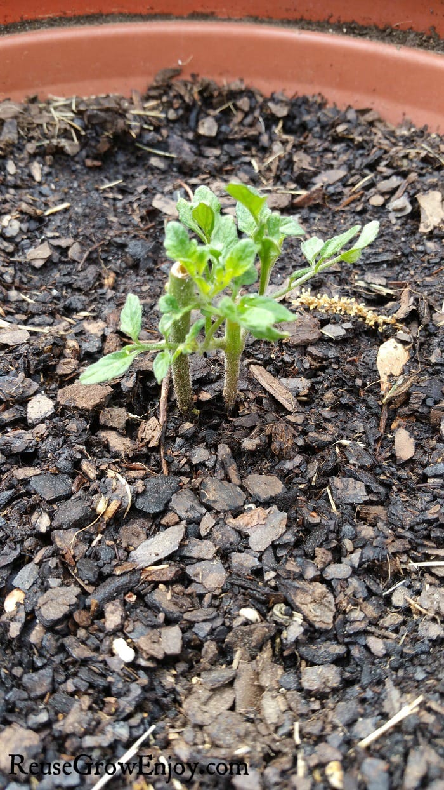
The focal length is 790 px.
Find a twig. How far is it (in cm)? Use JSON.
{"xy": [163, 420], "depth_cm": 27.8}
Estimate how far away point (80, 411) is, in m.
0.28
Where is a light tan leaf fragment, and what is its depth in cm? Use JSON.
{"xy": [391, 361], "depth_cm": 29.9}
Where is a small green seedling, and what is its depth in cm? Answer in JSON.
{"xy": [222, 287], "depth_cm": 22.5}
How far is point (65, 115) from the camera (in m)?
0.39
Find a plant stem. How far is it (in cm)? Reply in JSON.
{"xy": [179, 336], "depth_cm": 24.5}
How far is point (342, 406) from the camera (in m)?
0.29
